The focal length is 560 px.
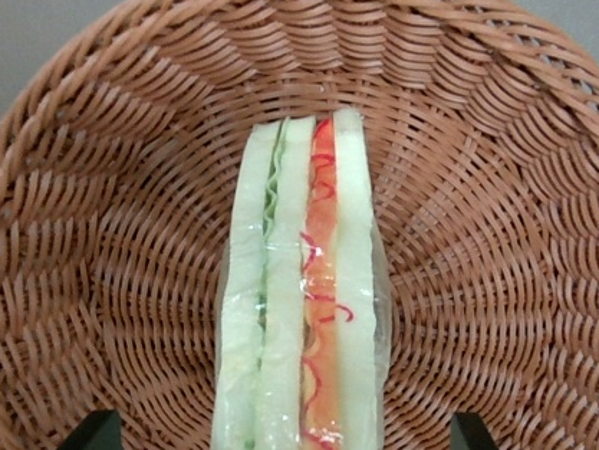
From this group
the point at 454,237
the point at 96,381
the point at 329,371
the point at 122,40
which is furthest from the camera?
the point at 96,381

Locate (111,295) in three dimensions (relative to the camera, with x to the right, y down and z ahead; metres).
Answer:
(-0.089, 0.034, 0.269)

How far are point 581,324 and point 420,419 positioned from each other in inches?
3.47

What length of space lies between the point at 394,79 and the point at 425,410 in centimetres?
15.7

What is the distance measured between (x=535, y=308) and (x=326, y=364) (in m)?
0.13

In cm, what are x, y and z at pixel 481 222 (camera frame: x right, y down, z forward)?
(8.1, -0.1, 24.4)

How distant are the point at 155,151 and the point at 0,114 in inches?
3.06

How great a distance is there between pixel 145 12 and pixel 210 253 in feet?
0.35

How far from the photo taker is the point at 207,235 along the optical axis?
255mm

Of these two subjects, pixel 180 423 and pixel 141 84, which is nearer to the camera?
pixel 141 84

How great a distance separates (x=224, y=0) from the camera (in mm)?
194

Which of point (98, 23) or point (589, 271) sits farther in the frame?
point (589, 271)

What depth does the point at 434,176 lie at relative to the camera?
0.24 m

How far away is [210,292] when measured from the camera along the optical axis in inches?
10.25

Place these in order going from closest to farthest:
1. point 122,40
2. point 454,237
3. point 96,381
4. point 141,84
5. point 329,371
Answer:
1. point 329,371
2. point 122,40
3. point 141,84
4. point 454,237
5. point 96,381

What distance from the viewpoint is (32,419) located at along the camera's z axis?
0.25 metres

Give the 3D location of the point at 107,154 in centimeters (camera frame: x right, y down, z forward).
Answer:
(-8.1, -3.0, 24.1)

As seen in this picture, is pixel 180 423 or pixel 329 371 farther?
pixel 180 423

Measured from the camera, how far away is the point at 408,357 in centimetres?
26.3

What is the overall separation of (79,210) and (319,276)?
0.12 metres

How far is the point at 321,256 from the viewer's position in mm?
187

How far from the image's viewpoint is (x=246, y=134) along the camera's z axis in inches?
9.73

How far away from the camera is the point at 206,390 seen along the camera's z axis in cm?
27.2
